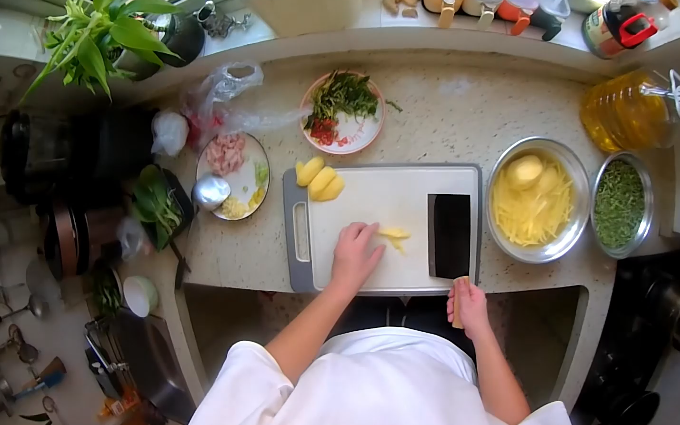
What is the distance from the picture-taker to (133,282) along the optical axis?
2.367 ft

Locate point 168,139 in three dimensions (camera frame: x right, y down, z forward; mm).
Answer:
(-412, -172, 603)

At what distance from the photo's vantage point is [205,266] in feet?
2.41

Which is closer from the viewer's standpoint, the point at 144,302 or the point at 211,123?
the point at 211,123

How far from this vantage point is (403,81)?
590mm

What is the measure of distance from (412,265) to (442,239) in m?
0.09

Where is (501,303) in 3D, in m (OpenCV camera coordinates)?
(0.858, 0.491, 1.351)

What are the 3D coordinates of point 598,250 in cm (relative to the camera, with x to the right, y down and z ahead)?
(65.5, 9.8, 53.1)

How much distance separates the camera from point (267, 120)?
0.59 metres

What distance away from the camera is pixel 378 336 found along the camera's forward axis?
550 millimetres

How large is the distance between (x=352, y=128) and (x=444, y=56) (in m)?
0.26

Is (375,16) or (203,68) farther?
(203,68)

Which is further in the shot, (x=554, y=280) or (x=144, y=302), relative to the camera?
(x=144, y=302)

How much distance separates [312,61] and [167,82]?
396mm

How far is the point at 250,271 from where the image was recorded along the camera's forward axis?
27.88 inches

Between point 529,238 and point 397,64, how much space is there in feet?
1.54

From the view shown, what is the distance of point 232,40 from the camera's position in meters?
0.50

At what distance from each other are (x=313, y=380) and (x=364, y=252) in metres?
0.28

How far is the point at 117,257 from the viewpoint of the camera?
797mm

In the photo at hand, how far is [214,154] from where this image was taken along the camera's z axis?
64.2cm

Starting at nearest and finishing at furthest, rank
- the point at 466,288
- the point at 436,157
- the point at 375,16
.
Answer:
the point at 375,16, the point at 466,288, the point at 436,157

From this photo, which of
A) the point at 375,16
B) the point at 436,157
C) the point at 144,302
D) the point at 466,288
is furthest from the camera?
the point at 144,302

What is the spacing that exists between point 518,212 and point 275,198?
543 mm
